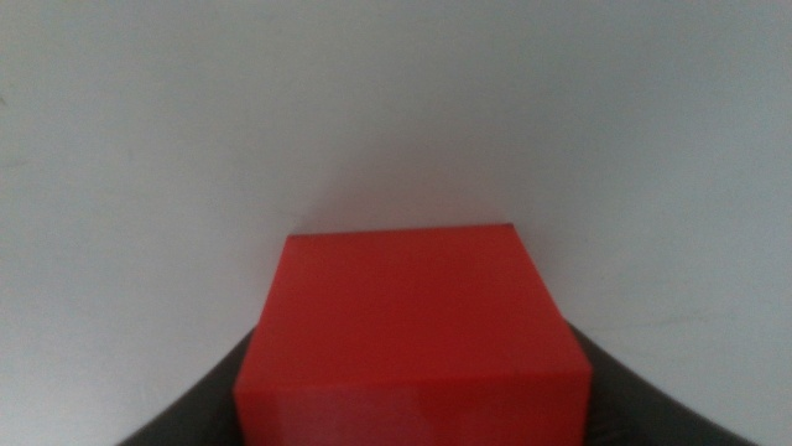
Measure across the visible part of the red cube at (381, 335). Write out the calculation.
Real span ≈ 5.2 cm
Endpoints: (254, 335), (572, 335)
Span in the image = 572 - 254 = 318 px
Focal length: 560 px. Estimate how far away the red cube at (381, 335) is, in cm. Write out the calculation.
Distance = focal length · real span / span in the image = 560 · 5.2 / 318 = 9.2 cm
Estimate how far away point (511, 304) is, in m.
0.10
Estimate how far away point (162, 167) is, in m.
0.11
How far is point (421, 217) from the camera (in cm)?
12.0
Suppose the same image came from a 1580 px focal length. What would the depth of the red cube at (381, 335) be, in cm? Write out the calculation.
Distance = focal length · real span / span in the image = 1580 · 5.2 / 318 = 25.8 cm
